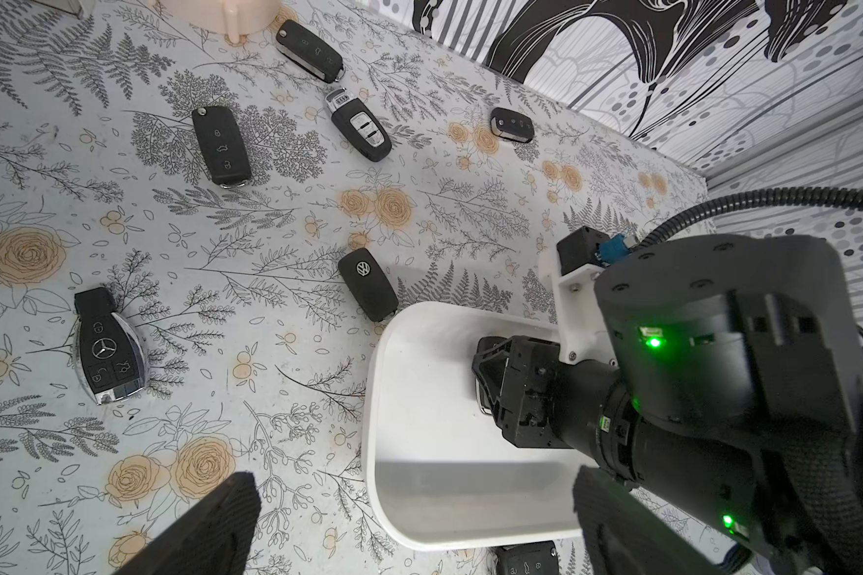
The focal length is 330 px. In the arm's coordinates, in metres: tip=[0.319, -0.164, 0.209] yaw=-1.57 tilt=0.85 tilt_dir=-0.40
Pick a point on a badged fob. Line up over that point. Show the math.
Badged fob: at (363, 276)
Going straight down, the gripper lands at: (311, 432)
Error right in the image ~ 0.034 m
Error up in the image ~ 0.125 m
Image right, in the arm's axes = (cos(yaw), sin(yaw)) = (cos(-1.57), sin(-1.57)) = (0.001, -1.000)
Image up, in the arm's axes = (-sin(yaw), cos(yaw)) = (1.000, 0.001)
Move = error right * image right + error up * image up = 0.034 * (0.001, -1.000) + 0.125 * (1.000, 0.001) = (0.125, -0.034) m
New position = tip + move = (0.319, -0.164) + (0.125, -0.034) = (0.444, -0.198) m
Distance to move = sqrt(0.125**2 + (-0.034)**2) = 0.130 m
Lined up to begin with (within 0.02 m)? 0.130 >= 0.02, so no
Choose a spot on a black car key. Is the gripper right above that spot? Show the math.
Black car key: at (213, 119)
Going straight down, the gripper lands at: (311, 432)
Error right in the image ~ -0.102 m
Error up in the image ~ 0.239 m
Image right, in the arm's axes = (cos(yaw), sin(yaw)) = (cos(-1.57), sin(-1.57)) = (0.001, -1.000)
Image up, in the arm's axes = (-sin(yaw), cos(yaw)) = (1.000, 0.001)
Move = error right * image right + error up * image up = -0.102 * (0.001, -1.000) + 0.239 * (1.000, 0.001) = (0.239, 0.102) m
New position = tip + move = (0.319, -0.164) + (0.239, 0.102) = (0.558, -0.062) m
Distance to move = sqrt(0.239**2 + 0.102**2) = 0.260 m
Lined up (within 0.02 m)? 0.260 >= 0.02, so no
